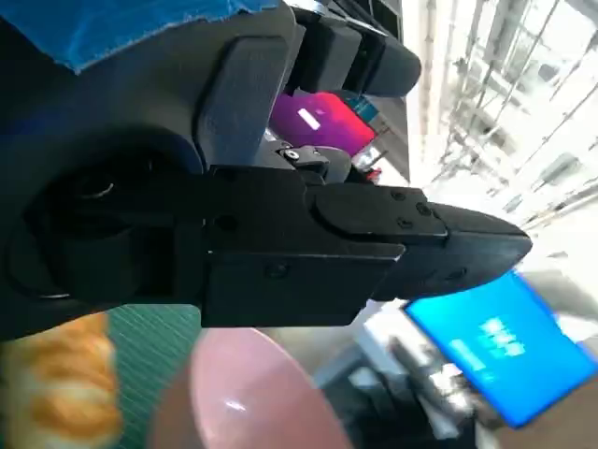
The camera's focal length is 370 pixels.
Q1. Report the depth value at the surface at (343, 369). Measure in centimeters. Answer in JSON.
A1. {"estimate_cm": 103.5}

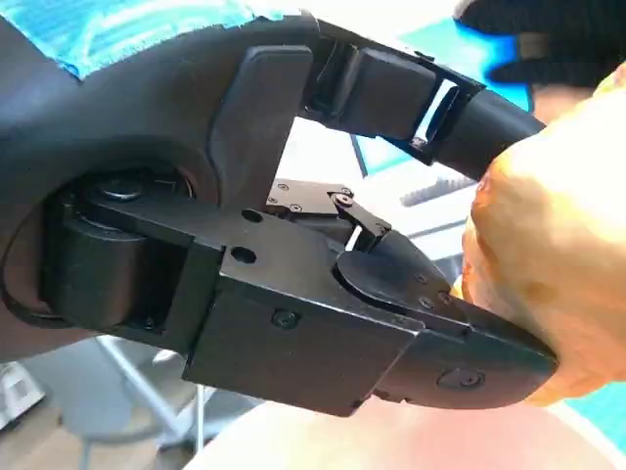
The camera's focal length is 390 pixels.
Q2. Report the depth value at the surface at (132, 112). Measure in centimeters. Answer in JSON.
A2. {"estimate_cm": 5.4}

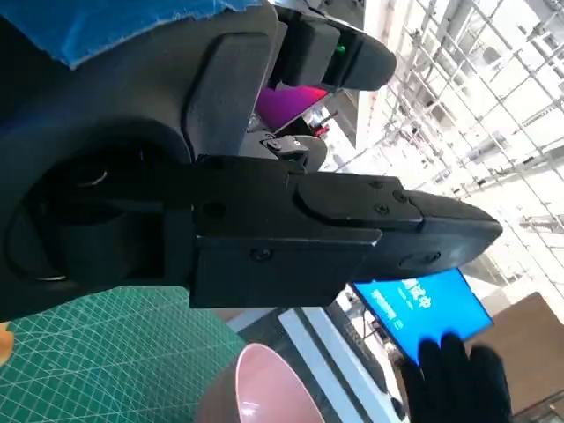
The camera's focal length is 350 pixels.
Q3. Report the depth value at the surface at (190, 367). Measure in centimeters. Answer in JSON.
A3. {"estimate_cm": 41.2}

